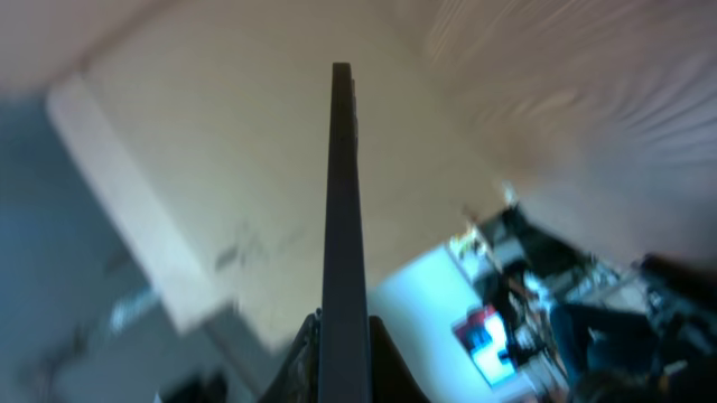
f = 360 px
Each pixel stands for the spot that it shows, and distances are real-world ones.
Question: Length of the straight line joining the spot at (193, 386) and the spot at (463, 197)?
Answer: Measured point to point, the spot at (193, 386) and the spot at (463, 197) are 66.2 cm apart.

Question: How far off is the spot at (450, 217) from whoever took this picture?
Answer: Relative to the camera, the spot at (450, 217) sits at a depth of 83.5 cm.

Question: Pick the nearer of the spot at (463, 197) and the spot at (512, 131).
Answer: Of the spot at (463, 197) and the spot at (512, 131), nearest the camera position is the spot at (512, 131).

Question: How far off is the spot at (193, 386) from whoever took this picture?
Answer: The distance from the camera to the spot at (193, 386) is 31.6 cm.

